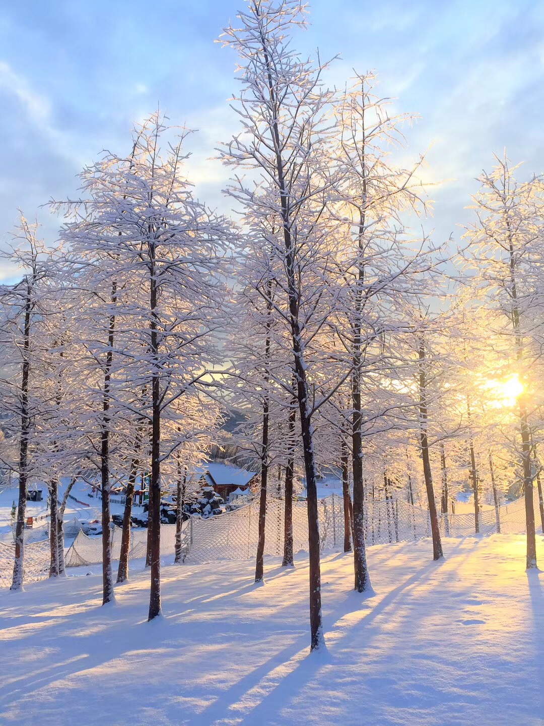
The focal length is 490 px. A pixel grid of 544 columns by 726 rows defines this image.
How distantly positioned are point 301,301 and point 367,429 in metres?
3.97

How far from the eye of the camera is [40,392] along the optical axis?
58.0 feet

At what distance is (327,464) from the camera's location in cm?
1588

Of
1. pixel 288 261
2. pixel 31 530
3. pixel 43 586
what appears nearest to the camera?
pixel 288 261

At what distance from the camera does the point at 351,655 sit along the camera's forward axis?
21.9 ft

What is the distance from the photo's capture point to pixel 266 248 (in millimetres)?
8641

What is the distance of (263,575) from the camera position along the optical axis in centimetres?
1399

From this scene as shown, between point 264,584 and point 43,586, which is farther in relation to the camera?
point 43,586

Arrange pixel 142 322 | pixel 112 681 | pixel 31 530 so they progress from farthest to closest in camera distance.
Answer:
pixel 31 530, pixel 142 322, pixel 112 681

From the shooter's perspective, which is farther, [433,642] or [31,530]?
[31,530]

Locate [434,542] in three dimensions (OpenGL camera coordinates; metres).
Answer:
(5.07, -5.58, -15.19)

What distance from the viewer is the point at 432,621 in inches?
310

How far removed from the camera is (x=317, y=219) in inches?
337

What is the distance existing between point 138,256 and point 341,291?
459cm

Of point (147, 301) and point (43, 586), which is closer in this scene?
point (147, 301)

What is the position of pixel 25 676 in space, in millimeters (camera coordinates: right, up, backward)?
(-3359, -4272, -6656)

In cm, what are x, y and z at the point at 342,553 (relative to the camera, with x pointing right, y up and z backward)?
(260, -700, -1794)

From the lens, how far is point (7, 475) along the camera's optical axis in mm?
17203

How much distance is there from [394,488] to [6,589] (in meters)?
22.4

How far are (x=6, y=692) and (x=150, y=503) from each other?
4660 millimetres

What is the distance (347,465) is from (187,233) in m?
10.8

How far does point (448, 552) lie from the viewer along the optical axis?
1666 centimetres

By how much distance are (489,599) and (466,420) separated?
24.1 ft
